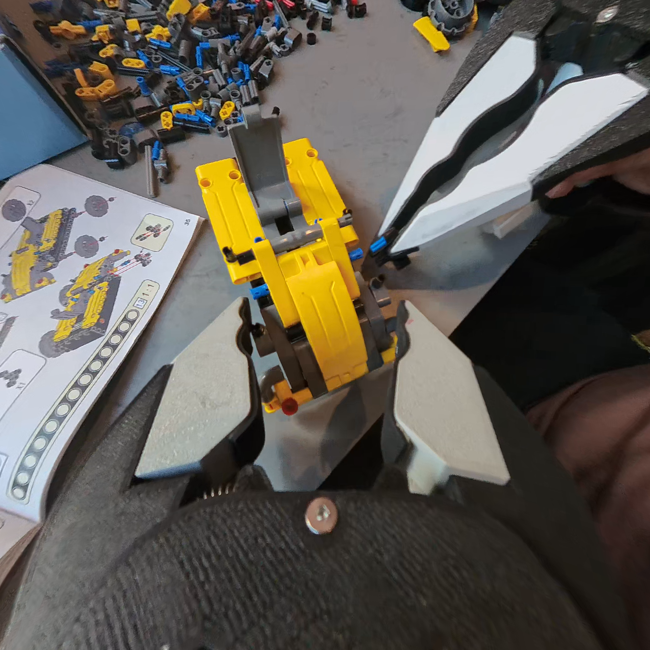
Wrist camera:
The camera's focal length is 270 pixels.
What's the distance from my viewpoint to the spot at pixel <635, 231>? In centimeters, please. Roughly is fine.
52 centimeters
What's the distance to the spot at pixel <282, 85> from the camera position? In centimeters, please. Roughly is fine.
21 centimeters
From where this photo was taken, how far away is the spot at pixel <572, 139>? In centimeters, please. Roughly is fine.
10 centimeters
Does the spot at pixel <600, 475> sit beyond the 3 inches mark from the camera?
yes
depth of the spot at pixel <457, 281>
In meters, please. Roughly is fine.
0.18 meters
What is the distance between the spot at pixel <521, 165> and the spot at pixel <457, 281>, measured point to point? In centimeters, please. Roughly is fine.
8 centimeters
